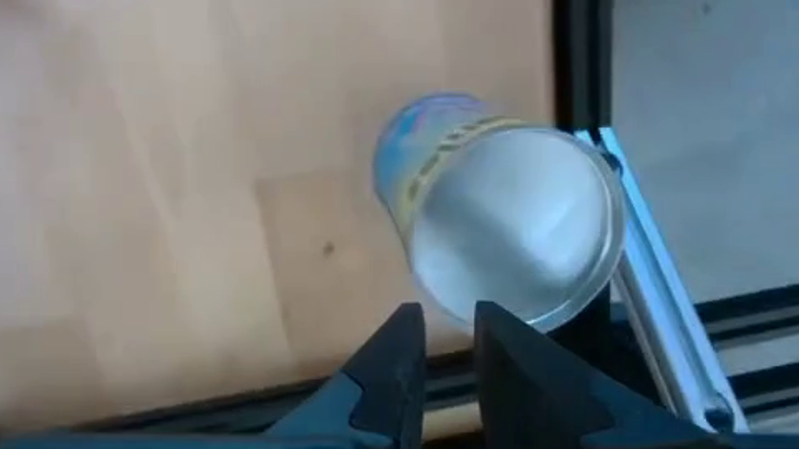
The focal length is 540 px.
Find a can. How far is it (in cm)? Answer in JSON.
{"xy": [499, 193], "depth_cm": 16.4}
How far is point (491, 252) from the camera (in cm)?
17.3
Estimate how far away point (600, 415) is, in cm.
6.2
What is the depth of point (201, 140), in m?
0.238
